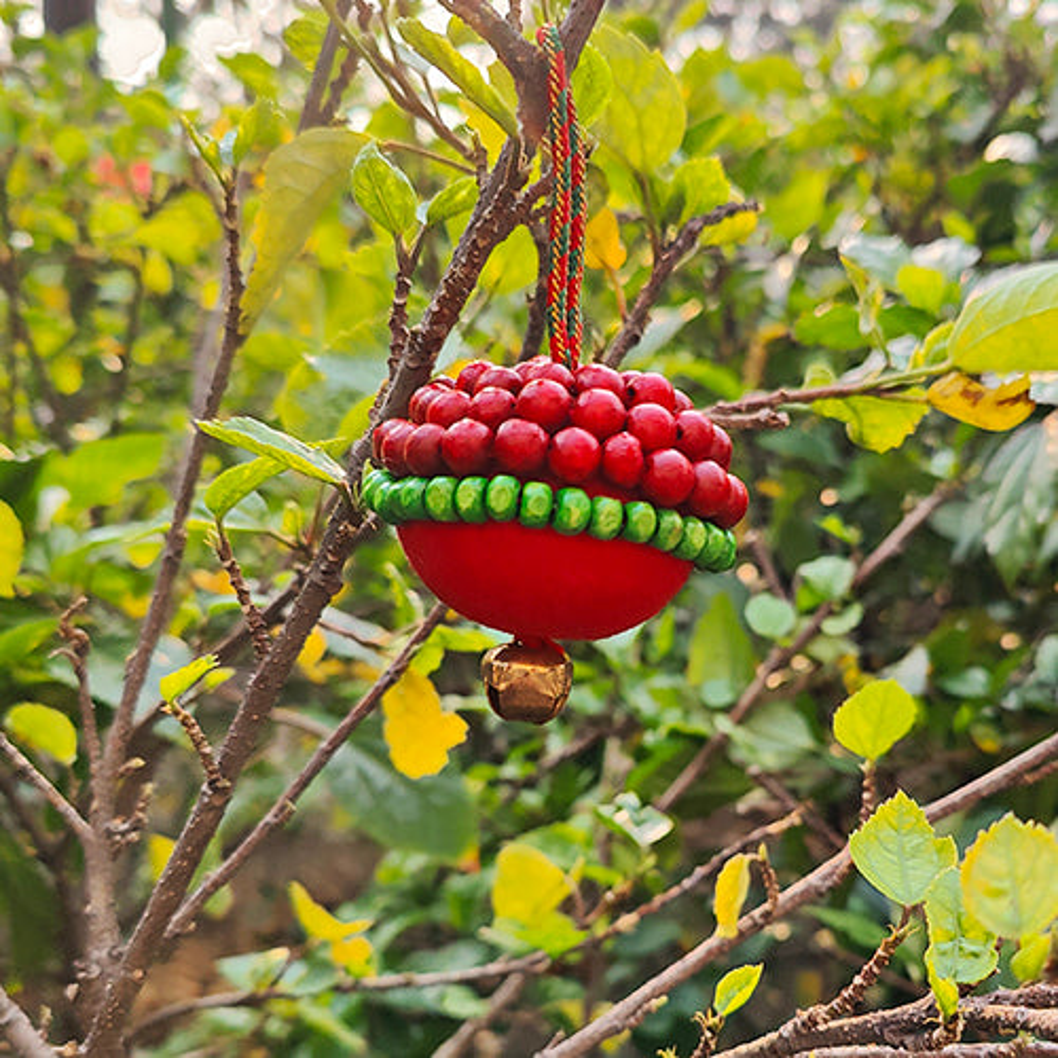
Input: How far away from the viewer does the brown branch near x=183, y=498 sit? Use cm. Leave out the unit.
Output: 34.1
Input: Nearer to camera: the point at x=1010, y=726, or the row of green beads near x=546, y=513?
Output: row of green beads near x=546, y=513
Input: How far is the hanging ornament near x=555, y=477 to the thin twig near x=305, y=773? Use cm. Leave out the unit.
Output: 10.3
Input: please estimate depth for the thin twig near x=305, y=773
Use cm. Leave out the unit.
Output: 33.4
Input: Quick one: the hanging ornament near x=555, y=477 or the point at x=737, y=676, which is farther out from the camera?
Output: point at x=737, y=676
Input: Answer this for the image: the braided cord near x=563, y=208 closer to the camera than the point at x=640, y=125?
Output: Yes
